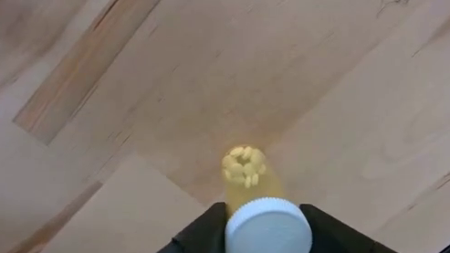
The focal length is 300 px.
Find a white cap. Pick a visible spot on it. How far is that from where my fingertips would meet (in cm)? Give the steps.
Where the fingertips would meet: pixel (268, 218), depth ≈ 11.0 cm
White cap: pixel (268, 233), depth ≈ 8.6 cm
Forward = object depth - fingertip depth = 8.6 - 11.0 = -2.4 cm
Right of the fingertips ≈ -0.2 cm
Down from the fingertips ≈ 0.0 cm
Total distance = √(forward² + right² + down²) = √((-2.4)² + (-0.2)² + 0.0²) = 2.4 cm
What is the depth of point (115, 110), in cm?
13.3
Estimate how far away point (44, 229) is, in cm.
15.3
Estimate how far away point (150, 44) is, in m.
0.12
